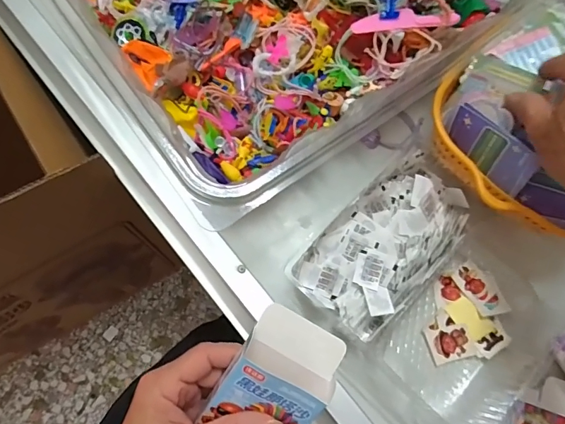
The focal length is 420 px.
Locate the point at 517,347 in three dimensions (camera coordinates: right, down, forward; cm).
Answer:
(22.2, 12.8, 40.7)

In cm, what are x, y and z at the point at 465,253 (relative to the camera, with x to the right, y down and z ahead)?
(18.4, 4.1, 43.0)

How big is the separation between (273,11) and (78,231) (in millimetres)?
393

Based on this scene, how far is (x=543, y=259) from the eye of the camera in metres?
0.426

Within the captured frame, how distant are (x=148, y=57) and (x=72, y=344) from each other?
85.0 cm

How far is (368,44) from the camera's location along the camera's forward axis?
401 millimetres

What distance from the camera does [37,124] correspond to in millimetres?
492

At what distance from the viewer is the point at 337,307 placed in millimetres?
389

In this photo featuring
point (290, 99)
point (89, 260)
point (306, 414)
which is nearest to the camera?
point (306, 414)

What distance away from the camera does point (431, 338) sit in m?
0.405

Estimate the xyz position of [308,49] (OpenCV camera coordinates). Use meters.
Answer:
(0.025, -0.156, 0.406)

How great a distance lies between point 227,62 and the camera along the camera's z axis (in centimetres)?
41.4

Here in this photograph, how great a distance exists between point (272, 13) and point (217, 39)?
6.1 cm

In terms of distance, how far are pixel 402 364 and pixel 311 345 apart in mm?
141

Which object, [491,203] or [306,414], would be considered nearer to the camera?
[306,414]

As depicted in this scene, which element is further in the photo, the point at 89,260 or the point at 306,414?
the point at 89,260

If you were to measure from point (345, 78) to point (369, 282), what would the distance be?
19.8 centimetres

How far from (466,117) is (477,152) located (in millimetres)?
33

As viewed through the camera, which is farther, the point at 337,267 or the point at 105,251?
the point at 105,251

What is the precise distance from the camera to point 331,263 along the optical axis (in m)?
0.390

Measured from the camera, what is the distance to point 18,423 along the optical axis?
955mm

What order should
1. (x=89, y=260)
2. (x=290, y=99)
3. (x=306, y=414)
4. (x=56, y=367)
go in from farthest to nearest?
(x=56, y=367), (x=89, y=260), (x=290, y=99), (x=306, y=414)

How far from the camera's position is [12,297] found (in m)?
0.647
